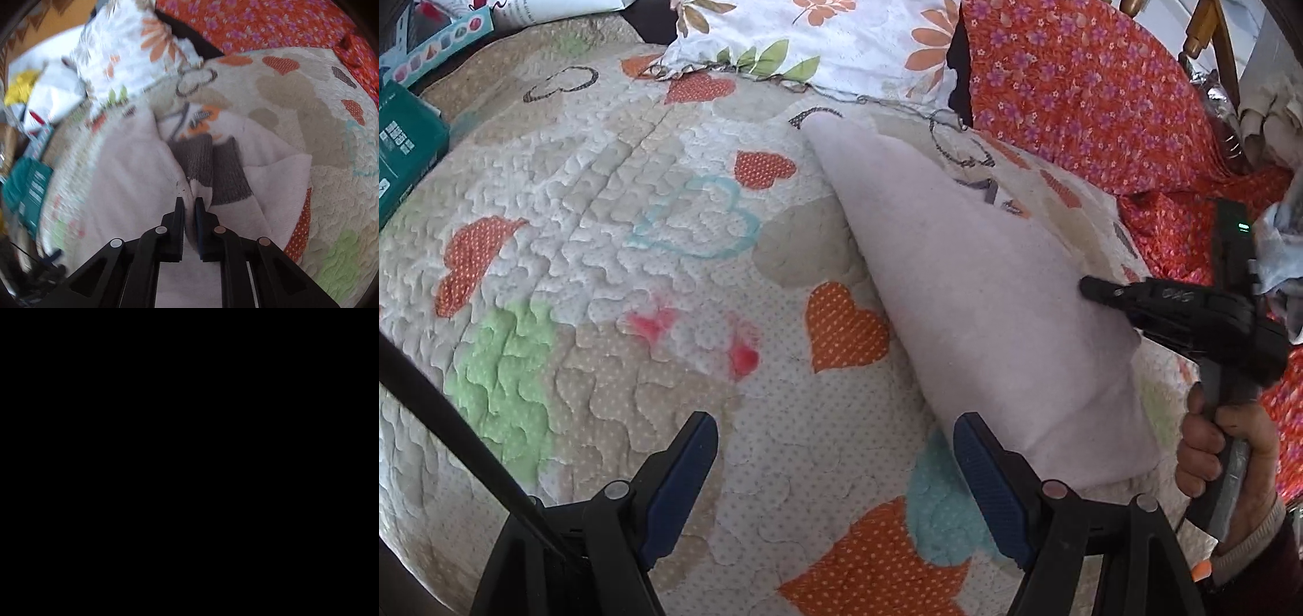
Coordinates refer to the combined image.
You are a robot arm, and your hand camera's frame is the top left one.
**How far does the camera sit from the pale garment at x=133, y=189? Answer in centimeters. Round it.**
Approximately 18 centimeters.

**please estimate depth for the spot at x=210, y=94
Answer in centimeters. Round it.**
I'd estimate 24 centimeters.

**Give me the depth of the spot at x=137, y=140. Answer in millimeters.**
Depth: 228 millimeters.

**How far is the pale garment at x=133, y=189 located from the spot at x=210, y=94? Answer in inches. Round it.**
Somewhere around 8 inches.

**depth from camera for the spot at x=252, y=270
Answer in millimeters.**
Estimated at 58 millimeters.

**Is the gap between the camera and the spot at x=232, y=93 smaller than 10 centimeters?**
No

